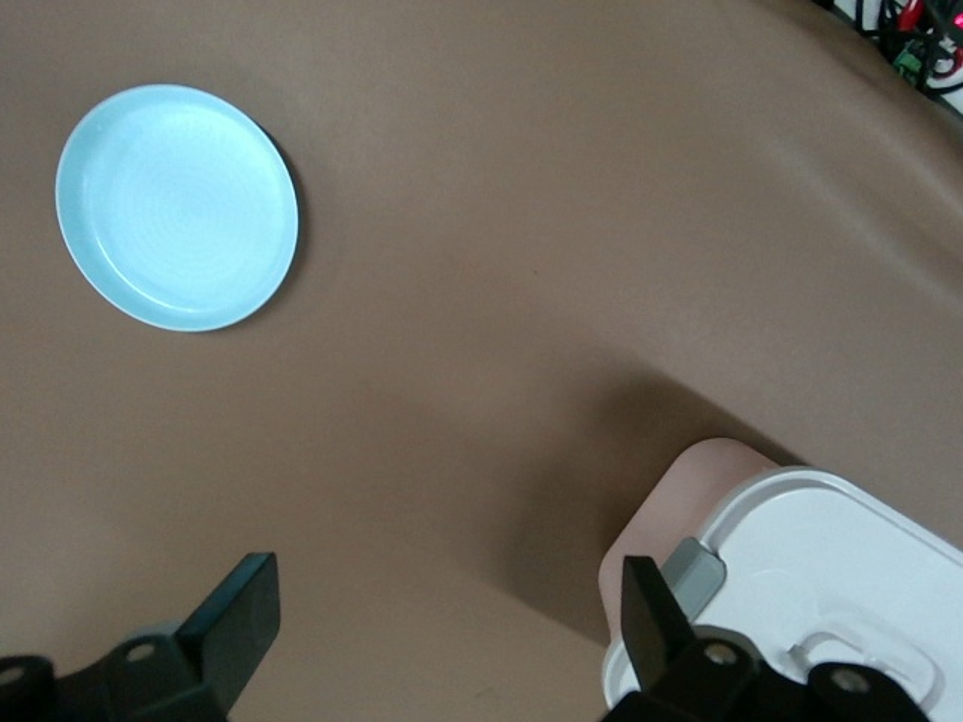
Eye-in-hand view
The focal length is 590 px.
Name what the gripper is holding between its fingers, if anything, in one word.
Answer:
Nothing
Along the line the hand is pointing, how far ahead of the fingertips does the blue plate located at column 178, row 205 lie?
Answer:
Still 12.4 in.
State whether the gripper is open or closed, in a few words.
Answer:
It is open
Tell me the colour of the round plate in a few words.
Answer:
Light blue
